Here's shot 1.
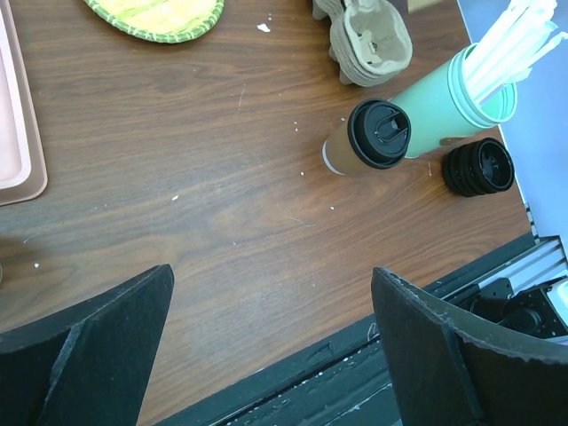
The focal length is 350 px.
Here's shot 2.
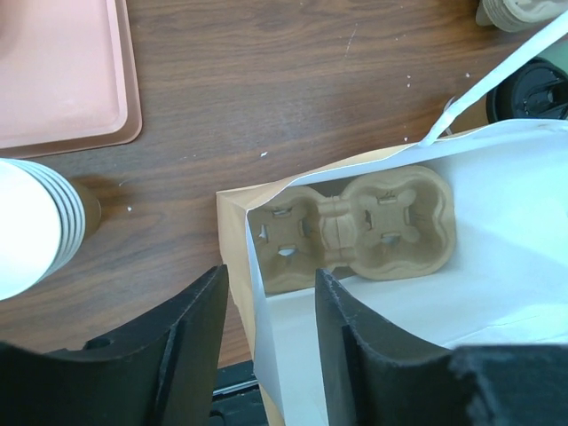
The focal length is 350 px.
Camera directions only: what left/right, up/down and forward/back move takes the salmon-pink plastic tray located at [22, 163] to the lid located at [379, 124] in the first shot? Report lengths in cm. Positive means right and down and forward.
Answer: [+35.3, -6.2, +10.2]
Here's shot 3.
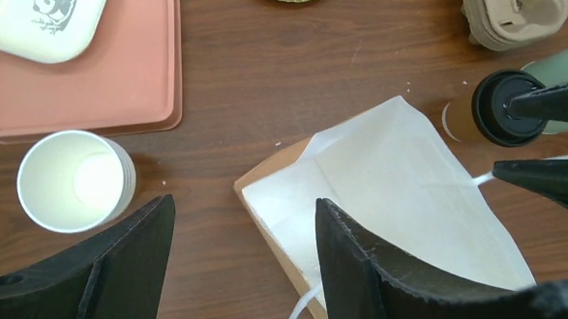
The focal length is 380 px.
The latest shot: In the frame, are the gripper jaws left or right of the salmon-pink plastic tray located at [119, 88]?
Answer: right
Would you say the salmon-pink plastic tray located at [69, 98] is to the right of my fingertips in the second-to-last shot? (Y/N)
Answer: N
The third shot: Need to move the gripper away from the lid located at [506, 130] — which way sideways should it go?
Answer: left
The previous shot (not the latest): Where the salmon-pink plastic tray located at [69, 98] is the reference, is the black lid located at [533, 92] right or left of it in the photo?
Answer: right
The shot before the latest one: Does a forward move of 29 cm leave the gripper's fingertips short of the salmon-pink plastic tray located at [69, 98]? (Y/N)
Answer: N
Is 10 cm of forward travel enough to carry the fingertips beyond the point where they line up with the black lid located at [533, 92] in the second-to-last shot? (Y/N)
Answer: N
